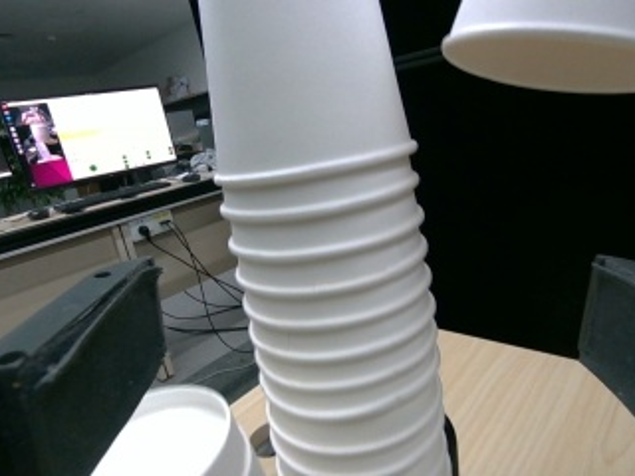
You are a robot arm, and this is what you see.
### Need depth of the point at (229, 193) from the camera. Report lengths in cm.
17.0 cm

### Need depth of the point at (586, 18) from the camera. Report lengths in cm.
12.7 cm

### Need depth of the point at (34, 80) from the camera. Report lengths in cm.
561.8 cm

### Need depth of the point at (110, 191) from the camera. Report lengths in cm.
189.9 cm

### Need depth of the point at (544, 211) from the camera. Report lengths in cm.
79.3 cm

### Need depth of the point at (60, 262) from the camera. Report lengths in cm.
140.2 cm

